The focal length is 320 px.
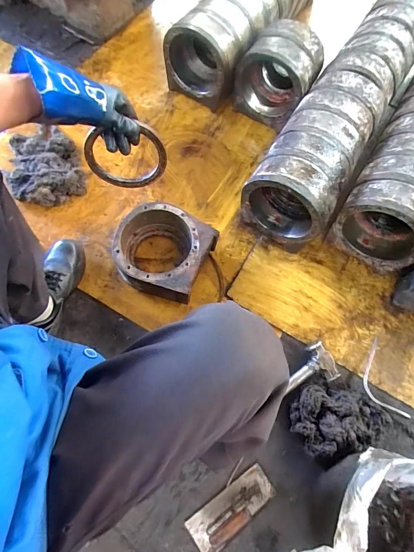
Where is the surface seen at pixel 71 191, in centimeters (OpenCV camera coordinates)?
(-38.3, -23.9, 90.4)

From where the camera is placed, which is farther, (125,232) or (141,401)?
(125,232)

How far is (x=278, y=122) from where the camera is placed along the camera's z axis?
3.374 ft

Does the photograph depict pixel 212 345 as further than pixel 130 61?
No

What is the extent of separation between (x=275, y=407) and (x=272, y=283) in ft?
1.884

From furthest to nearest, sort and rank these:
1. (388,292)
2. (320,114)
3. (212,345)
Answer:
(388,292), (320,114), (212,345)

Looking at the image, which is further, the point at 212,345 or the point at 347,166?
the point at 347,166

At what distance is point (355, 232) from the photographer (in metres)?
0.942

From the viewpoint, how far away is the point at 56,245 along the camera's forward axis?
0.818 meters

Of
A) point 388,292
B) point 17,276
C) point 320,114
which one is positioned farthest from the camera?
point 388,292

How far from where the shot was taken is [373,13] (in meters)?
0.967

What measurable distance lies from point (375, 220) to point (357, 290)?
0.697 feet

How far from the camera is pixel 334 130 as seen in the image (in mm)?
807

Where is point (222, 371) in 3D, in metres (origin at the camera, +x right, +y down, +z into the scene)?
(0.016, 0.093, 0.318)

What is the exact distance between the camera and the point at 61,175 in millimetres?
879

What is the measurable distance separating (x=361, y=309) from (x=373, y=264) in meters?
0.132

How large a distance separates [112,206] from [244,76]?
0.560m

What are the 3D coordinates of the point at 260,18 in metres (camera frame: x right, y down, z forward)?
(0.161, -0.774, 0.945)

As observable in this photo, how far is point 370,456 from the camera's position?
2.136 feet

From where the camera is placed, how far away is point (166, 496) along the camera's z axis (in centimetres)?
72.1

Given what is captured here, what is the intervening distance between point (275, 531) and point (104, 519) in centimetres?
53.1

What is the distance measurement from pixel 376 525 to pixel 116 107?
0.994 meters

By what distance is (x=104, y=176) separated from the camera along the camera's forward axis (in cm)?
65.9
